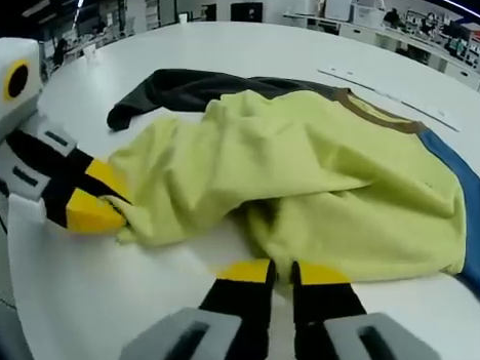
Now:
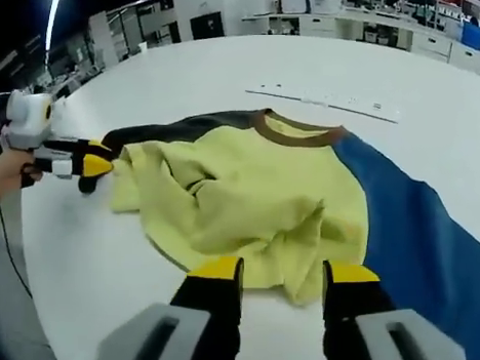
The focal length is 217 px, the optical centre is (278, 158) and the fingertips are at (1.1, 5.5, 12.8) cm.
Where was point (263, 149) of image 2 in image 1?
[355, 122]
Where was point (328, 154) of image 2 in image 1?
[416, 141]
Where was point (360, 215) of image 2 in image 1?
[458, 199]
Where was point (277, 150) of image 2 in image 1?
[369, 126]
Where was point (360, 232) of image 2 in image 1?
[460, 213]
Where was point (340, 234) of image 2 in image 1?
[441, 211]
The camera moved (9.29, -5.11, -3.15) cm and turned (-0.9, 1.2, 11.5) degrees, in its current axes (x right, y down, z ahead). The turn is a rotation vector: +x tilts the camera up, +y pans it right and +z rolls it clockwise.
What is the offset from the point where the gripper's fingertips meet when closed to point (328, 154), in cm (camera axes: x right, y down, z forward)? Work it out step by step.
In image 1: (416, 141)
Lens distortion: too large to triangulate
Depth ~ 25.3 cm
Right of the camera ~ 6.0 cm
Down from the camera ~ -0.5 cm
Offset = (right, down, depth) - fingertips = (6.0, -0.5, 25.3) - (1.1, 5.5, 12.8) = (4.9, -6.0, 12.5) cm
Between the fingers? no
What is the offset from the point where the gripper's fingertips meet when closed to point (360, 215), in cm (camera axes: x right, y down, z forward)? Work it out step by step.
In image 1: (458, 199)
Lens distortion: too large to triangulate
Depth ~ 17.7 cm
Right of the camera ~ 7.2 cm
Down from the camera ~ 5.1 cm
Offset = (right, down, depth) - fingertips = (7.2, 5.1, 17.7) - (1.1, 5.5, 12.8) = (6.1, -0.4, 4.9) cm
Between the fingers? no
